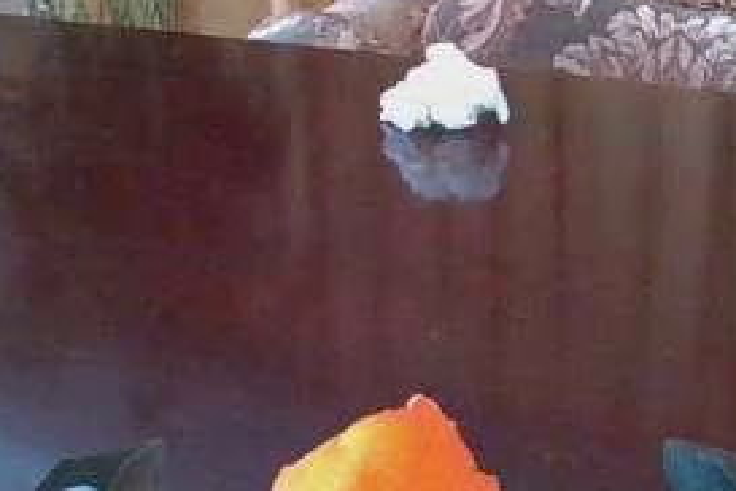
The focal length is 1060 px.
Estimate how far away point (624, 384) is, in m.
0.276
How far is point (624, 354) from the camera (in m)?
0.288
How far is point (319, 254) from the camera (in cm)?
35.8
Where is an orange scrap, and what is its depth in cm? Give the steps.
Location: (384, 484)
Edges: (276, 474), (494, 474)
Apparent size = 494 − 276 = 218 px
True size ≈ 4.8 cm
Distance from the camera = focal length × true size ÷ apparent size = 1060 × 4.8 ÷ 218 = 23.3 cm
